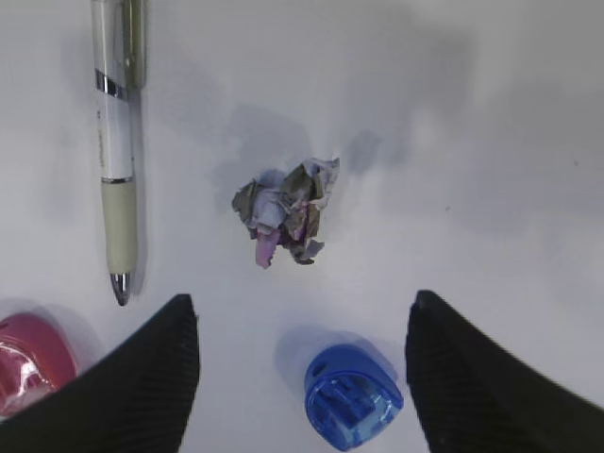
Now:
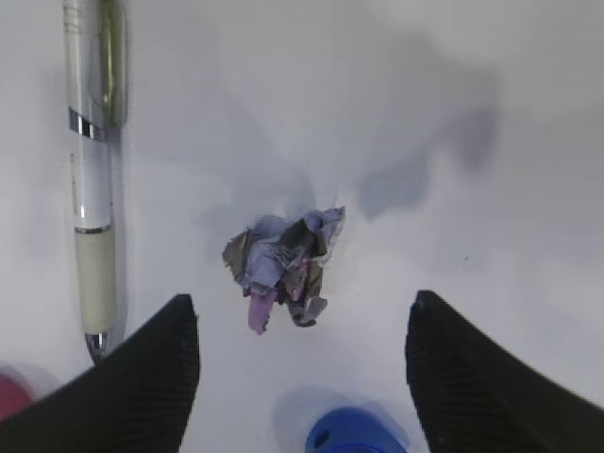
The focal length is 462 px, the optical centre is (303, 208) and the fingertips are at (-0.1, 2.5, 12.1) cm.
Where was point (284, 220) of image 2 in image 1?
[286, 173]
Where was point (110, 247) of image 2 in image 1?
[132, 196]
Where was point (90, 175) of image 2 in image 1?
[114, 130]
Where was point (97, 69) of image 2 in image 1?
[120, 35]
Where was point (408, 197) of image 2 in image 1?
[393, 152]
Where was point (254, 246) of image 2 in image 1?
[260, 194]
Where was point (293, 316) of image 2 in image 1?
[294, 255]
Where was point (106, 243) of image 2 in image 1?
[128, 192]
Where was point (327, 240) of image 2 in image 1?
[323, 185]
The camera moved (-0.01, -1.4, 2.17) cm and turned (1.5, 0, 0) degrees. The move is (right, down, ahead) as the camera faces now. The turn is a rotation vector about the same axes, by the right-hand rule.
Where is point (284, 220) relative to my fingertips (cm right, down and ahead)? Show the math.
Match in image 1: (286, 173)
Lens distortion: small
Corrected for the turn = (286, 173) rotated by (-1.5, 0, 0) degrees = (286, 185)
Shift in y = 185 - 220 = -35 px
Pixels from centre = 185 - 208 = -23 px
Depth = (focal length · move down - pixels from centre · move ahead) / shift = (462 · (-1.4) - (-23) · 2.17) / (-35) = (-646.8 - (-49.91)) / (-35) = -596.89 / (-35) = 17.1 cm
Right of the camera = (x - centre x) · depth / focal length = (284 - 303) · 17.1 / 462 = -0.7 cm
Down from the camera = (y - centre y) · depth / focal length = (220 - 208) · 17.1 / 462 = 0.4 cm
Offset = (right, down, depth) - fingertips = (-0.7, 0.4, 17.1) - (-0.1, 2.5, 12.1) = (-0.6, -2.1, 5.0) cm
Between the fingers? no
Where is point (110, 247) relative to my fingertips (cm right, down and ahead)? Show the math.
Match in image 1: (132, 196)
Lens distortion: small
Corrected for the turn = (132, 196) rotated by (-1.5, 0, 0) degrees = (132, 208)
Shift in y = 208 - 247 = -39 px
Pixels from centre = 208 - 208 = 0 px
Depth = (focal length · move down - pixels from centre · move ahead) / shift = (462 · (-1.4) - 0 · 2.17) / (-39) = (-646.8 - 0) / (-39) = -646.8 / (-39) = 16.6 cm
Right of the camera = (x - centre x) · depth / focal length = (110 - 303) · 16.6 / 462 = -6.9 cm
Down from the camera = (y - centre y) · depth / focal length = (247 - 208) · 16.6 / 462 = 1.4 cm
Offset = (right, down, depth) - fingertips = (-6.9, 1.4, 16.6) - (-0.1, 2.5, 12.1) = (-6.8, -1.1, 4.5) cm
Between the fingers? no
